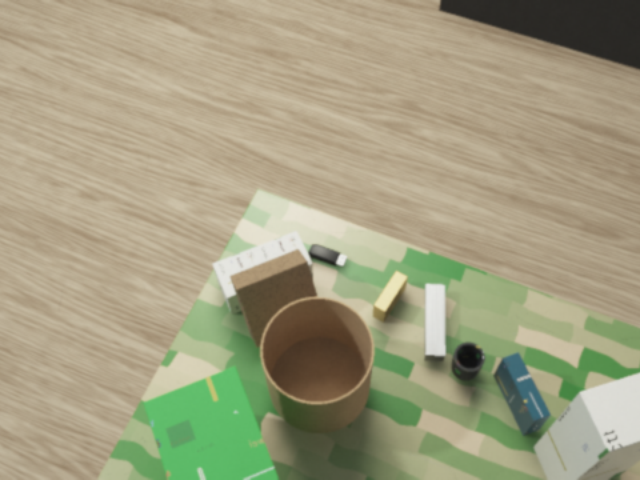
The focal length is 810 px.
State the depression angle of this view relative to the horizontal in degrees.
61 degrees

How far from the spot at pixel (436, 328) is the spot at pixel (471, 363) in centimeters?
6 centimeters

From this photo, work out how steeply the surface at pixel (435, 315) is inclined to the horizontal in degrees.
0 degrees

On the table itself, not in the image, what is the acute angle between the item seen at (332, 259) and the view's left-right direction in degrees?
22 degrees

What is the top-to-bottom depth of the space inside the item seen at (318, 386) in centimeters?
11 centimeters

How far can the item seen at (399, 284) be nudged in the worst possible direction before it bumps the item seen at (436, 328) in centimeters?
2 centimeters

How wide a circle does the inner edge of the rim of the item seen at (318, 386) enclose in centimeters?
12 centimeters

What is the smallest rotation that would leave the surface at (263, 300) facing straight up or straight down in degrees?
58 degrees

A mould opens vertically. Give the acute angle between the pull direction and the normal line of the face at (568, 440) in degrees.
90 degrees

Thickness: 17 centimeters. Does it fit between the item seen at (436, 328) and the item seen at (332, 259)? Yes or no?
no

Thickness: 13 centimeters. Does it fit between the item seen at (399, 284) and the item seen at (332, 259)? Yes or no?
no

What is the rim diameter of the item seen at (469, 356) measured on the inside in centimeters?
3 centimeters

